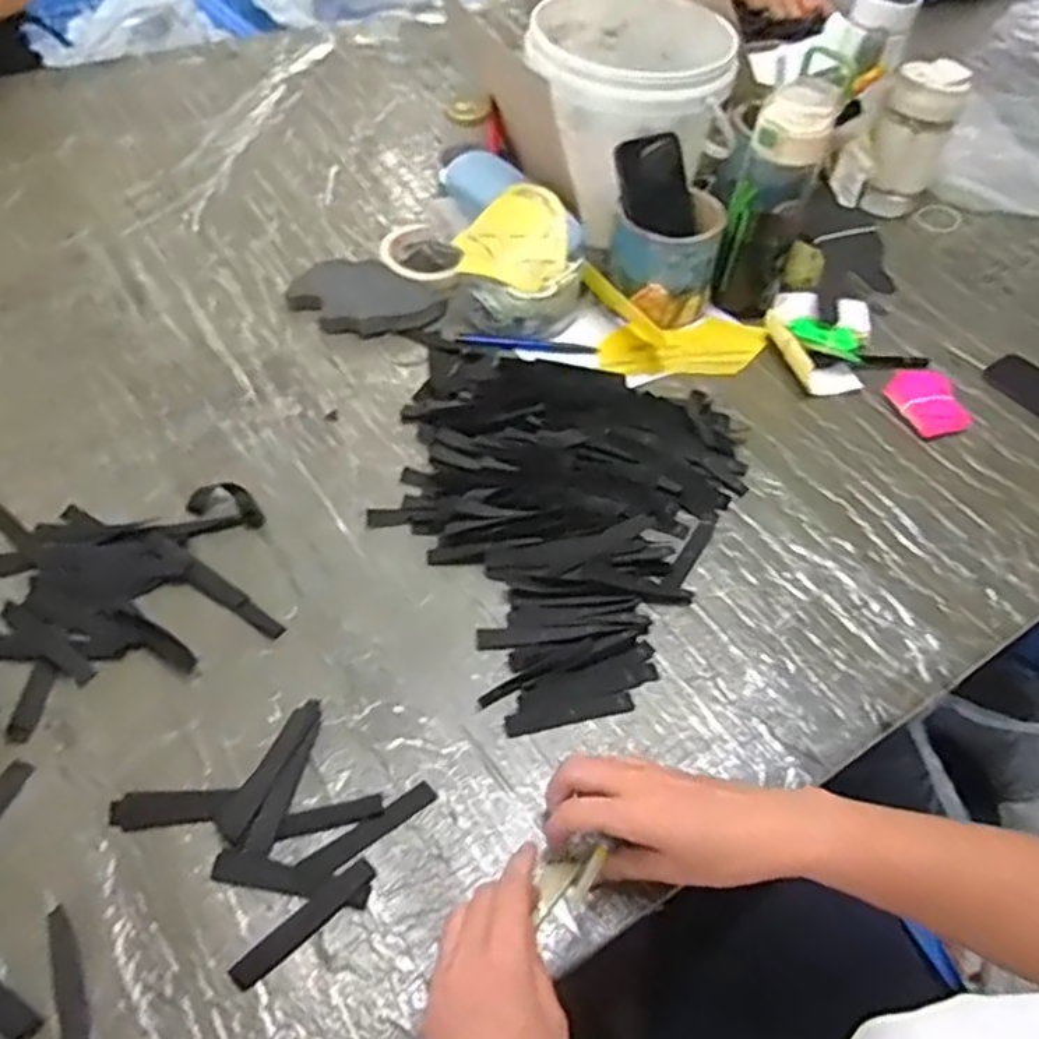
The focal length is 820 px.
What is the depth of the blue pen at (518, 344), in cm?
80.8
